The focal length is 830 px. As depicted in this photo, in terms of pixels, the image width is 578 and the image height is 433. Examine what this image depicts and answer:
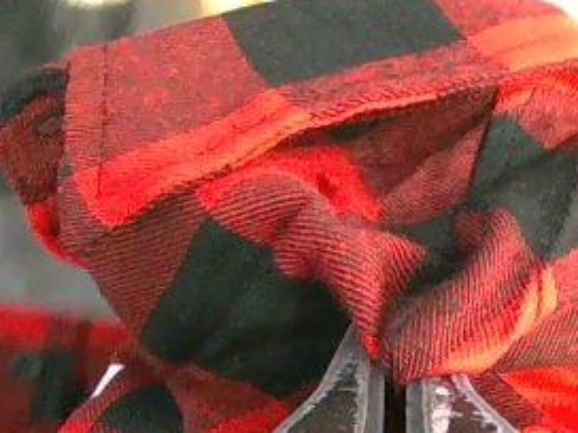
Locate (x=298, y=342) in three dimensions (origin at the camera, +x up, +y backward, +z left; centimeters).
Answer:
(-2.3, -15.3, -0.2)

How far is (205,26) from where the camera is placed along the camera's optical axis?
0.17 meters

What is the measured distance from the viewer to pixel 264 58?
0.17m

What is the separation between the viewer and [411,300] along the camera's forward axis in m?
0.13

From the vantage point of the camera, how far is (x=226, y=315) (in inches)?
6.10

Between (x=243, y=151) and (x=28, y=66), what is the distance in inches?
6.31

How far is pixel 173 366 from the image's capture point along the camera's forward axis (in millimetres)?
163

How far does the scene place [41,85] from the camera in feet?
0.54

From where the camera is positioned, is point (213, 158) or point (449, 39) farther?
point (449, 39)

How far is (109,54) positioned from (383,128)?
0.182 feet

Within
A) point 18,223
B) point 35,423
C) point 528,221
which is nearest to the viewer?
point 528,221

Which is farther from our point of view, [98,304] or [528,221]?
[98,304]

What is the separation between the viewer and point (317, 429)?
0.10 metres

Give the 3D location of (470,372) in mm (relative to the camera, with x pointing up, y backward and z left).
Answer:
(-23, -121, -27)

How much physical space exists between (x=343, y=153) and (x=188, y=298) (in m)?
0.04

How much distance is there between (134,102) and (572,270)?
0.279 feet

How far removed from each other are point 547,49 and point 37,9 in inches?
6.91

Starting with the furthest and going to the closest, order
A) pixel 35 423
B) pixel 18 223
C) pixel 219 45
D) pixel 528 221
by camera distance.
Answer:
pixel 18 223
pixel 35 423
pixel 219 45
pixel 528 221

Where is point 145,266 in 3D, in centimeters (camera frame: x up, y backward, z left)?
(-0.9, -15.3, 2.5)

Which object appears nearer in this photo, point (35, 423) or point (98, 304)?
point (35, 423)

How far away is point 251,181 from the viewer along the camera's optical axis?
0.483 ft

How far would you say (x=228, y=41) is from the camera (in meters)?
0.17

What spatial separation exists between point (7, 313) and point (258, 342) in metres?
0.20
